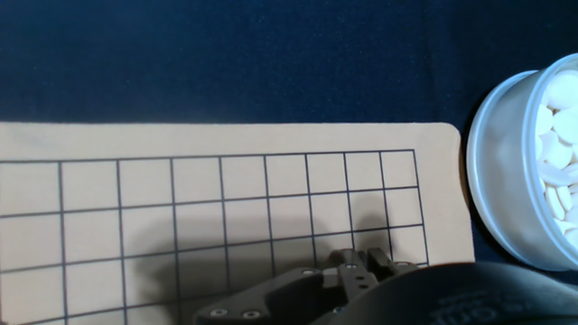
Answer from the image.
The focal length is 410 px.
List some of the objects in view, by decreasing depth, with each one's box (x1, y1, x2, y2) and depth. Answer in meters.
white go stone: [543, 140, 573, 170], 0.236 m
white go stone: [536, 105, 554, 135], 0.235 m
white go stone: [555, 186, 573, 211], 0.230 m
white go stone: [535, 135, 543, 157], 0.229 m
white go stone: [537, 162, 572, 187], 0.227 m
white plastic bowl: [467, 54, 578, 271], 0.226 m
white go stone: [545, 186, 565, 220], 0.226 m
beige grid board: [0, 148, 431, 324], 0.189 m

